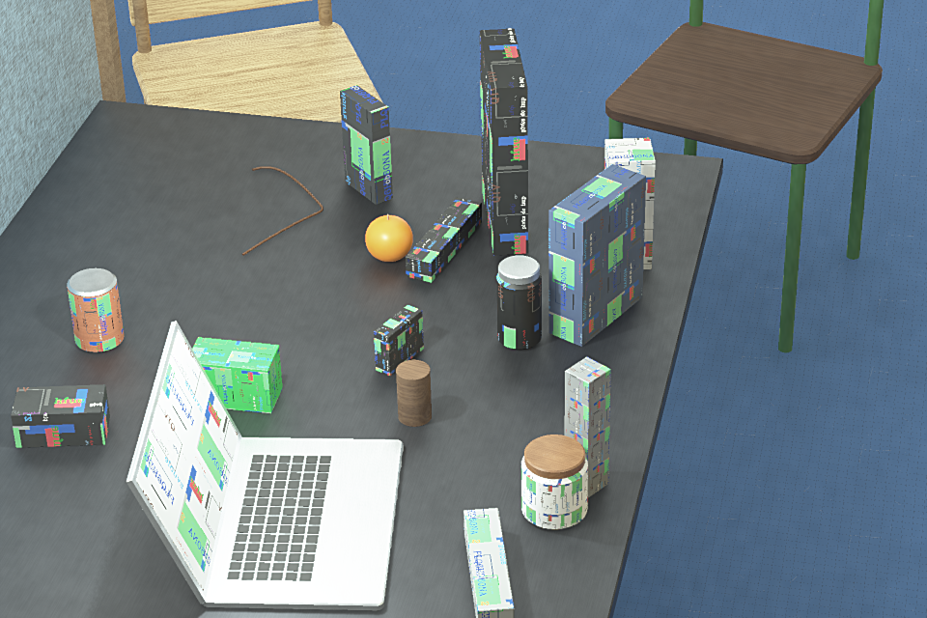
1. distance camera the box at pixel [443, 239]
3.50 metres
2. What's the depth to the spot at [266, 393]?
3.18 metres
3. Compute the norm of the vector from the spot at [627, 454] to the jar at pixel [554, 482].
0.21 metres
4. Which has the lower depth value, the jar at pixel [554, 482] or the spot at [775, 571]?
The jar at pixel [554, 482]
